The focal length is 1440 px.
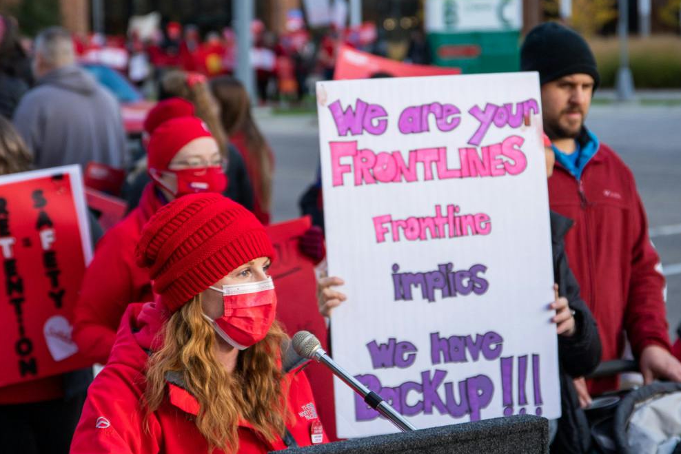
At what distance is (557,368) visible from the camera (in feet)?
13.2

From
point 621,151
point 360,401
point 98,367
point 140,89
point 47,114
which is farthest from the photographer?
point 140,89

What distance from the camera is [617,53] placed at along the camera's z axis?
139 ft

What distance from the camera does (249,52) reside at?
27.5 m

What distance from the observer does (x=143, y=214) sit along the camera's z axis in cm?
461

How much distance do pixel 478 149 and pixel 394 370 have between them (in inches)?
25.8

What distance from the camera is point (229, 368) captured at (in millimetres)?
3053

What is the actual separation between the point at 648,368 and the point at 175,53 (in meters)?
41.5

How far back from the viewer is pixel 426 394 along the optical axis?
12.9 feet

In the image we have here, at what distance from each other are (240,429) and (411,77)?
124 centimetres

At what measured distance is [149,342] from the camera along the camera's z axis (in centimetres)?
306

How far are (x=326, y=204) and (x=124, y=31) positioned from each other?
202 ft

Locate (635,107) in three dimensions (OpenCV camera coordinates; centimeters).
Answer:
(687, -278, 3348)

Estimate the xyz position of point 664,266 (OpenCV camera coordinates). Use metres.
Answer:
(2.71, 0.33, 12.03)

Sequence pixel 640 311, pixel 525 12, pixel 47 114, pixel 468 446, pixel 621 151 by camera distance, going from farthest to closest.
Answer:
1. pixel 525 12
2. pixel 621 151
3. pixel 47 114
4. pixel 640 311
5. pixel 468 446

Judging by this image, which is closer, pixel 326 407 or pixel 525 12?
pixel 326 407

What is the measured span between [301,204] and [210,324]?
150 inches

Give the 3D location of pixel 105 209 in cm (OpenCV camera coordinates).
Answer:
(-103, -8, 635)

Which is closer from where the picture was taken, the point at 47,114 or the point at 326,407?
the point at 326,407

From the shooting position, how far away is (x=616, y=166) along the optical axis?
461 cm

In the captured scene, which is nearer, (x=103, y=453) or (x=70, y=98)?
(x=103, y=453)

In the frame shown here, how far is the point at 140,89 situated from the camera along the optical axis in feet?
140

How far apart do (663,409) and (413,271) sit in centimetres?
90
